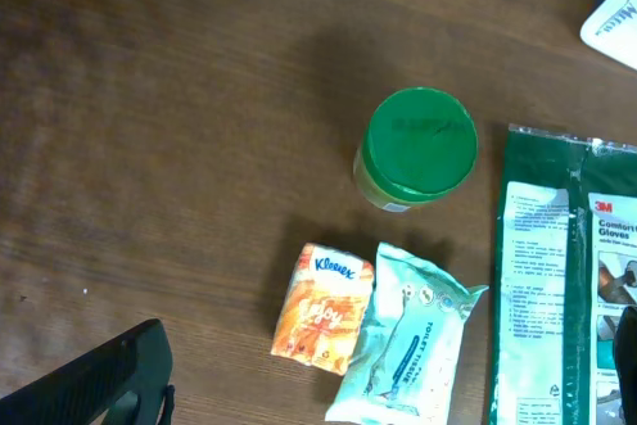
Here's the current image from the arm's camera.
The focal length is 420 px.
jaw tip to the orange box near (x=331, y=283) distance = 0.186 m
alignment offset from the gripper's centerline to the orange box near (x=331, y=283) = 0.033 m left / 0.102 m down
